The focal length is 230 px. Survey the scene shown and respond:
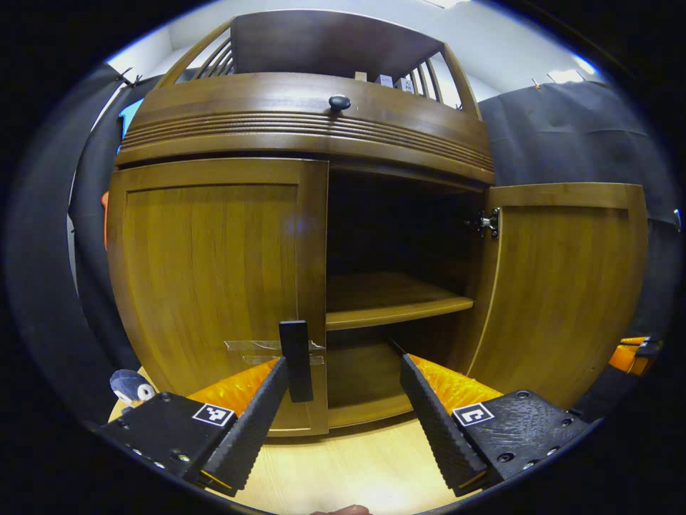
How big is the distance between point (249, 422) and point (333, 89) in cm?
27.9

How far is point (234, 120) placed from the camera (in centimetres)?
14.5

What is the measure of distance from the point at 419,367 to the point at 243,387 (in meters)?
0.099

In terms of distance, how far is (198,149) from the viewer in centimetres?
13.9

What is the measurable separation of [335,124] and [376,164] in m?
0.058

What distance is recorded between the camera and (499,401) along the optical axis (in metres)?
0.057

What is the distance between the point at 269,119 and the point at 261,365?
0.211m

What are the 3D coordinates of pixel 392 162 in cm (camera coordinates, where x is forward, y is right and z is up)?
(19.5, 4.6, 10.1)

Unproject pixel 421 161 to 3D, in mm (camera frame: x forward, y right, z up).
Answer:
(200, 78, 109)

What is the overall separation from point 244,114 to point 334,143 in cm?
8.7

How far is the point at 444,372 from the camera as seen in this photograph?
103 mm

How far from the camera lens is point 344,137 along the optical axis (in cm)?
17.5

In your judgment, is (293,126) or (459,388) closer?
(459,388)

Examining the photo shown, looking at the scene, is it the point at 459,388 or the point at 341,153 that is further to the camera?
the point at 341,153

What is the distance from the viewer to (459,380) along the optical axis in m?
0.091

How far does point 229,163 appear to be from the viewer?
14.7 cm

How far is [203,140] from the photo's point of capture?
138mm

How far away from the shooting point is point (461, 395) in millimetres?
76

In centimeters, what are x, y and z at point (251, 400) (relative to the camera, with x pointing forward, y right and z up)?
(7.9, -4.2, -7.3)
